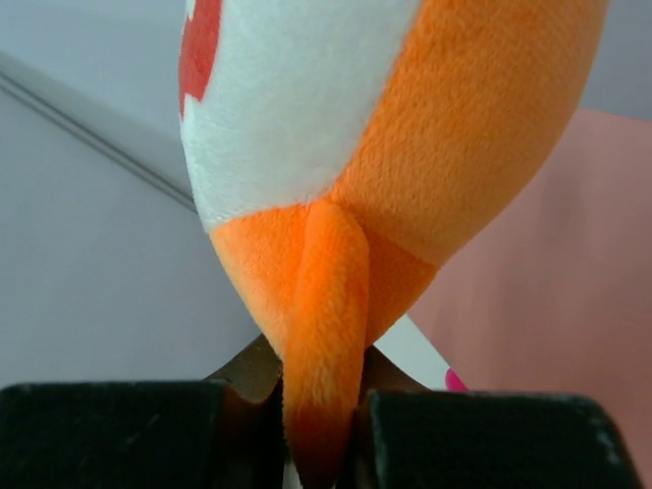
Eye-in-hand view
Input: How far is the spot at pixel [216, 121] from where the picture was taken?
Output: Somewhere near 7.8 centimeters.
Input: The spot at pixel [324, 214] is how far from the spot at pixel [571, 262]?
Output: Roughly 18.7 centimeters.
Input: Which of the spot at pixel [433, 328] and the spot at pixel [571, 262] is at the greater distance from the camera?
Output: It's the spot at pixel [433, 328].
